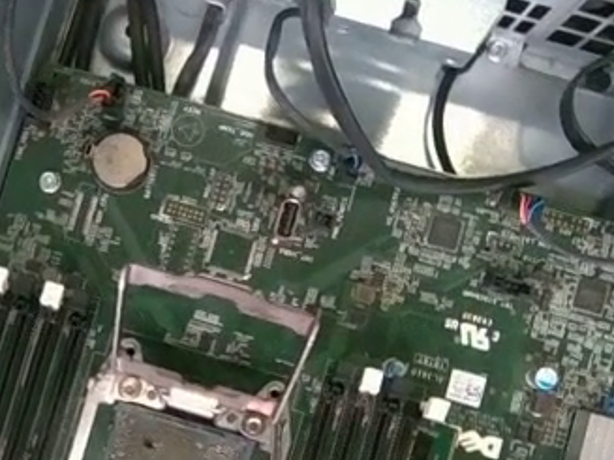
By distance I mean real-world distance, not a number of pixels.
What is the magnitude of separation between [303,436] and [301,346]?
33 mm

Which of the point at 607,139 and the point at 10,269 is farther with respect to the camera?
the point at 607,139

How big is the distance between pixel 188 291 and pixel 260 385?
0.04m

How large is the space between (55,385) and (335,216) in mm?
119

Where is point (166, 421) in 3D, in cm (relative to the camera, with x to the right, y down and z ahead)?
(-5.0, 6.9, 26.0)

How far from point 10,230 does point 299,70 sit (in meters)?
0.13

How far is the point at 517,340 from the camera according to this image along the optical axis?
11.08 inches

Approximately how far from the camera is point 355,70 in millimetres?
305

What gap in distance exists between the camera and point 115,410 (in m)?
0.26

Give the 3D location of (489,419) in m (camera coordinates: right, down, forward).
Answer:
(0.066, 0.069, 0.276)

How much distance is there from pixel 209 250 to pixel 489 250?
103mm

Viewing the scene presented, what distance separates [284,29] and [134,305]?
0.12 metres

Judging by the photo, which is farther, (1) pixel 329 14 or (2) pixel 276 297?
(2) pixel 276 297

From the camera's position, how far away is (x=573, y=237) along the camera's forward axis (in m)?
0.29

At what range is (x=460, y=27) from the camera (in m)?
0.21

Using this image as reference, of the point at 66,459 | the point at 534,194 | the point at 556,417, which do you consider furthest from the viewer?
the point at 534,194

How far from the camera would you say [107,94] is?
260 millimetres

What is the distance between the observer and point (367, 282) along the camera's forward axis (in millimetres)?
278

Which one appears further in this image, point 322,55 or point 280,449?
point 280,449

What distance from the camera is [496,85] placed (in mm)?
309

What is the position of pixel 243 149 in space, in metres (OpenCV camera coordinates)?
(-0.024, -0.030, 0.281)

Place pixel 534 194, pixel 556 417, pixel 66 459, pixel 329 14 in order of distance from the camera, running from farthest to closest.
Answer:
pixel 534 194 > pixel 556 417 > pixel 66 459 > pixel 329 14

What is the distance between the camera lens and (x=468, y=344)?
0.917 feet
